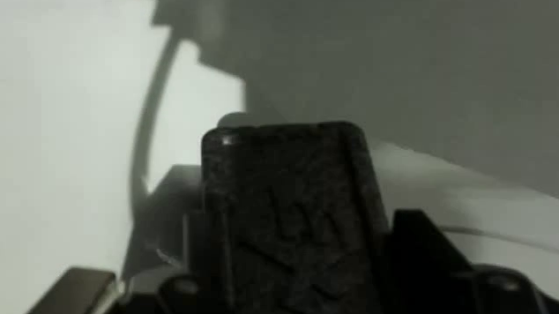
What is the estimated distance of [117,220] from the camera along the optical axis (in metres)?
0.21

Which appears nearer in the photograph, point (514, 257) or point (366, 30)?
point (514, 257)

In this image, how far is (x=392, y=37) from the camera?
0.953ft

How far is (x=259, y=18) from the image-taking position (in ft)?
0.95

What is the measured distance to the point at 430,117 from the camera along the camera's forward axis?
260mm

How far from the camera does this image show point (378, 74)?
0.27 meters

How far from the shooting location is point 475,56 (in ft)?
0.95

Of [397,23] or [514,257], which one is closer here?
[514,257]

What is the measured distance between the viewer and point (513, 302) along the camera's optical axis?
0.401ft

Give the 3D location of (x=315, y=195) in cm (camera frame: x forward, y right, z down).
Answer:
(16.3, 0.8, 1.0)

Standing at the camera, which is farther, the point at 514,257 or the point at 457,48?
the point at 457,48

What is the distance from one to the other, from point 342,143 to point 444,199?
0.07 m

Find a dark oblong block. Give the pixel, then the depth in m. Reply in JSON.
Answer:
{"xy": [302, 221], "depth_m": 0.158}

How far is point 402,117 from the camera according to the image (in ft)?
0.85

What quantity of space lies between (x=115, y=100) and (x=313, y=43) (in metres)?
0.09

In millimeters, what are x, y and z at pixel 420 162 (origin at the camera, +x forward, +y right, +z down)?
(245, 50, 2)

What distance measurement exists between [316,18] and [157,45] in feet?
0.24

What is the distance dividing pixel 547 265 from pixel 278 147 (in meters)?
0.11
